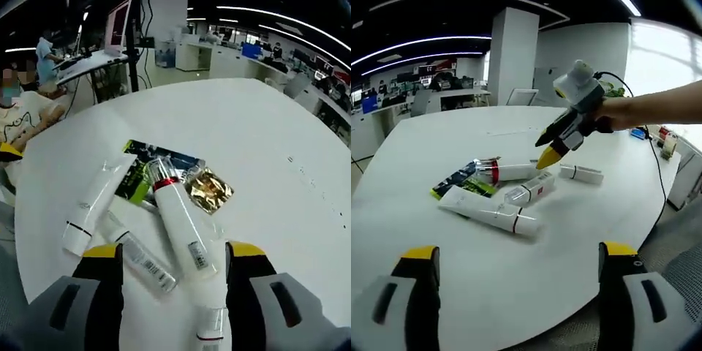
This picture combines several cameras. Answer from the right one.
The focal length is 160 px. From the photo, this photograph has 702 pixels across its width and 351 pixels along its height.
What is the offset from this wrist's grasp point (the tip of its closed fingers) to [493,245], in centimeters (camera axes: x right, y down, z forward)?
(-4.1, 5.8, 9.3)

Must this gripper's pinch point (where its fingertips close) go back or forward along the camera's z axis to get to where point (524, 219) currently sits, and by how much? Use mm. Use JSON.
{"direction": "forward", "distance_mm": 109}

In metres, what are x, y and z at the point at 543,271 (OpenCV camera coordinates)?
(0.025, 0.137, 0.191)

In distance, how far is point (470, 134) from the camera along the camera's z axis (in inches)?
22.14

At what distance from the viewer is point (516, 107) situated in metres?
1.074

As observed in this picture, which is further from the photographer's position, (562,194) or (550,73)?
(550,73)

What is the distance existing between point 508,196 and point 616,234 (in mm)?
229

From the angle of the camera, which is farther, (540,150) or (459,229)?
(540,150)

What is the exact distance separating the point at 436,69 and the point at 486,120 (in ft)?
15.825

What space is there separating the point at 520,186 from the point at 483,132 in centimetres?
38.5

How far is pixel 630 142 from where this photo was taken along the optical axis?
81.3 centimetres

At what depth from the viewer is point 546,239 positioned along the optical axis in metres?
0.237

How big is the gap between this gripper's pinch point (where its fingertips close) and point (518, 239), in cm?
11.9

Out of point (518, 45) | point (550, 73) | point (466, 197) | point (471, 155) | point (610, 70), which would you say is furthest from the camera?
point (550, 73)

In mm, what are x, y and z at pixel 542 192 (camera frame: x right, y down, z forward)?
(34, 37, 330)

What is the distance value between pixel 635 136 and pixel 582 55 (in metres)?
2.408

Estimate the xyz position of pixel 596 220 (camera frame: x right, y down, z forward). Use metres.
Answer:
(0.142, 0.090, 0.280)

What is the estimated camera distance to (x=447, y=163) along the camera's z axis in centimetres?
38.3

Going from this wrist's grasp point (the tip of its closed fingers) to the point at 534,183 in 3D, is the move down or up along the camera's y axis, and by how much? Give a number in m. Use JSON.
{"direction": "up", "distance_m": 0.034}

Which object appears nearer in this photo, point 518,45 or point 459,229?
point 459,229

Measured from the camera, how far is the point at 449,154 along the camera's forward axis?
1.392ft

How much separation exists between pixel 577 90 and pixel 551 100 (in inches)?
137.76

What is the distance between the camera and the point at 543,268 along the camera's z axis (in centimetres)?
19.4

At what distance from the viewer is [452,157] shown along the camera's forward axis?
0.410m

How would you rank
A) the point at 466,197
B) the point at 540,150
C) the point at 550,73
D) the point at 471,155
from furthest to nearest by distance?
1. the point at 550,73
2. the point at 540,150
3. the point at 471,155
4. the point at 466,197

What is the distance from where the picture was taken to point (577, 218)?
0.282 m

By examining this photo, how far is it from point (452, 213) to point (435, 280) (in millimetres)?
209
